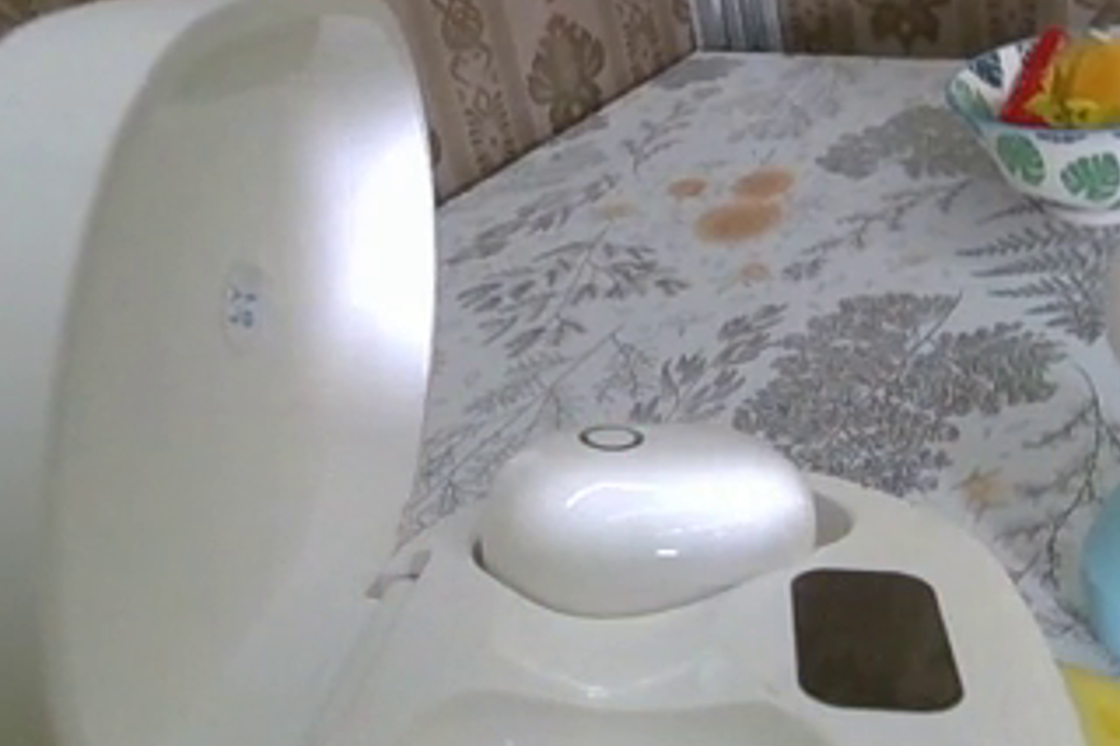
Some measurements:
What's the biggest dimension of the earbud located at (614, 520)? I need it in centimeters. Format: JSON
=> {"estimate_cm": 2.0}
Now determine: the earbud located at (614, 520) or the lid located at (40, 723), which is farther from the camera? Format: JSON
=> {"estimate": "earbud"}
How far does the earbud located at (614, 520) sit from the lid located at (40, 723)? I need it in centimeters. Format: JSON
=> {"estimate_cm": 3.9}
